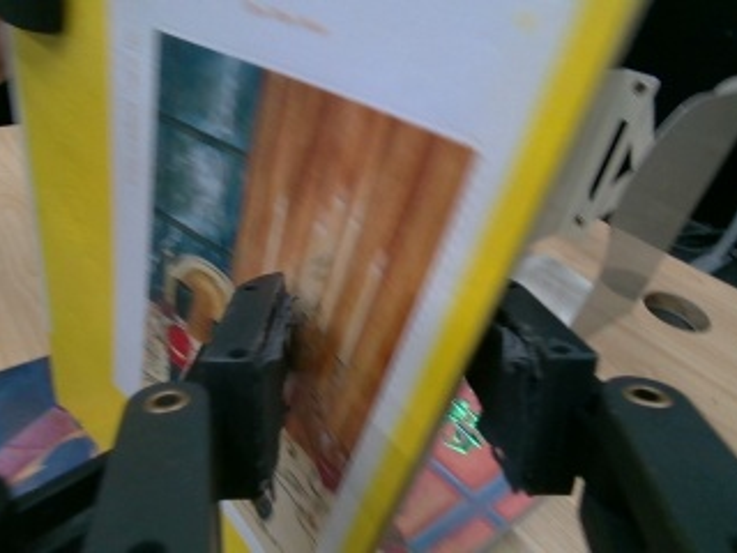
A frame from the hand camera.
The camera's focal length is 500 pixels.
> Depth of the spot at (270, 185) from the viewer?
10.6 cm
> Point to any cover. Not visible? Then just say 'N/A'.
(309, 208)
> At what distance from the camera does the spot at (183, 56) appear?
10.9 cm
